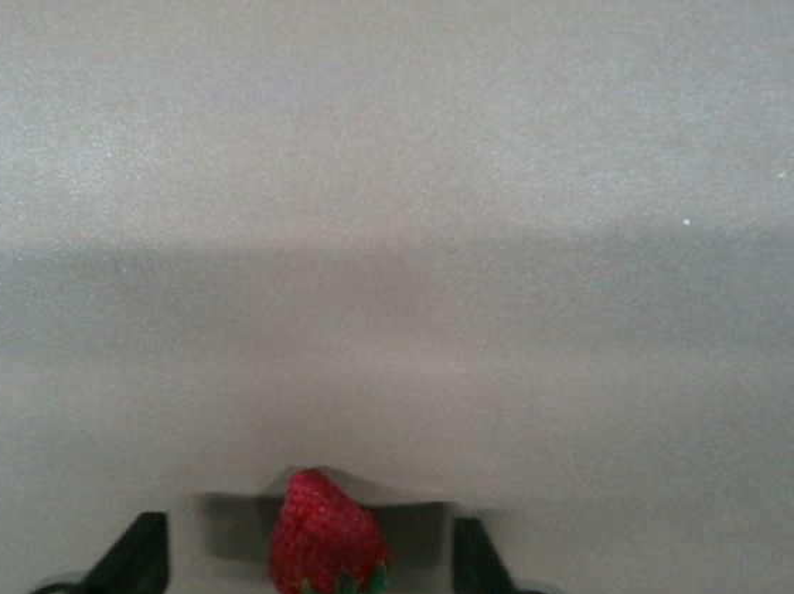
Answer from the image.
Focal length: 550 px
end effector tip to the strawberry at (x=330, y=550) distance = 0.032 metres
